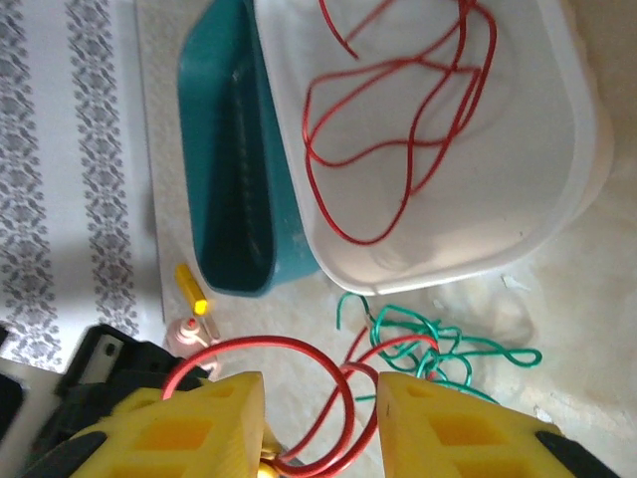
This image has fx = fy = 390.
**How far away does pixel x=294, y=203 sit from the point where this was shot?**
11 inches.

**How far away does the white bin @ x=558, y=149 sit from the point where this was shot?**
7 inches.

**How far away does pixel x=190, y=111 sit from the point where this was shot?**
16 inches.

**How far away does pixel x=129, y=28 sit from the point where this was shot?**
29 inches.

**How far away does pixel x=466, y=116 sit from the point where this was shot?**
9 inches.

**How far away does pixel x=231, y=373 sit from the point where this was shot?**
21 inches.

